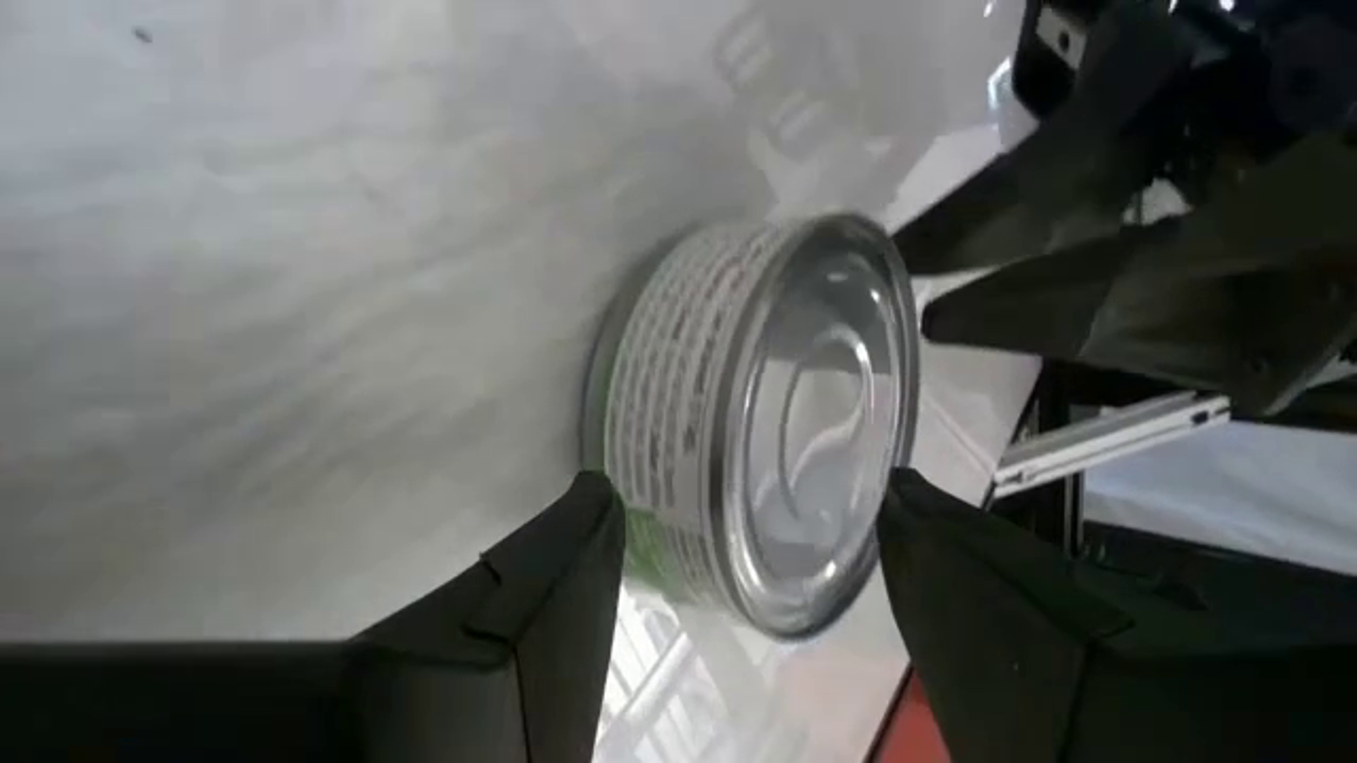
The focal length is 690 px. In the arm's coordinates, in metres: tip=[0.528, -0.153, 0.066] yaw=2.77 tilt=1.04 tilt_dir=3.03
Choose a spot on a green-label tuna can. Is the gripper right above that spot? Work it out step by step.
Green-label tuna can: pixel (751, 399)
Where the gripper would land: (716, 502)
Gap right in the picture ≈ 0.009 m
Gap up in the picture ≈ 0.015 m
Picture right, in the arm's axes = (cos(yaw), sin(yaw)) = (cos(2.77), sin(2.77)) = (-0.932, 0.363)
Picture up, in the arm's axes = (-sin(yaw), cos(yaw)) = (-0.363, -0.932)
Move = gap right · picture right + gap up · picture up = 0.009 · (-0.932, 0.363) + 0.015 · (-0.363, -0.932) = (-0.014, -0.011) m
New position = tip + move = (0.528, -0.153) + (-0.014, -0.011) = (0.514, -0.164) m
Length of the move = √((-0.014)² + (-0.011)²) = 0.018 m
Lined up (within 0.02 m)? 0.018 < 0.02, so yes
